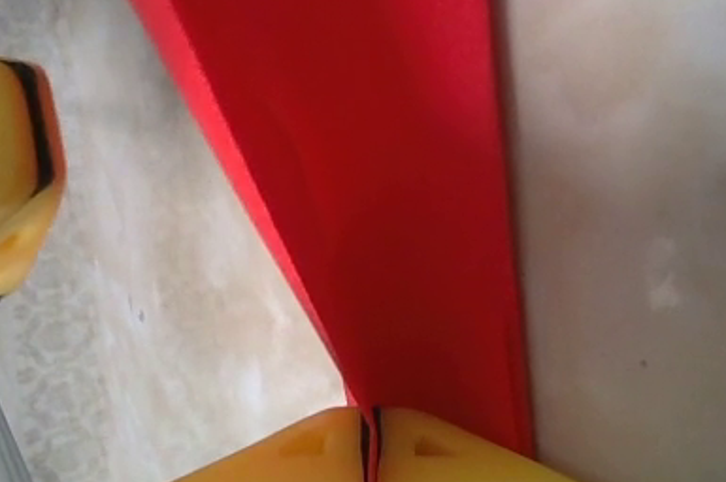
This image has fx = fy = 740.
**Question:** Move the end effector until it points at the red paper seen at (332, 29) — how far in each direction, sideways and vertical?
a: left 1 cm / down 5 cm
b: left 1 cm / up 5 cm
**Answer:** b

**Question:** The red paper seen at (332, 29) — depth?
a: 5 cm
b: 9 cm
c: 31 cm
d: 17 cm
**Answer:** b

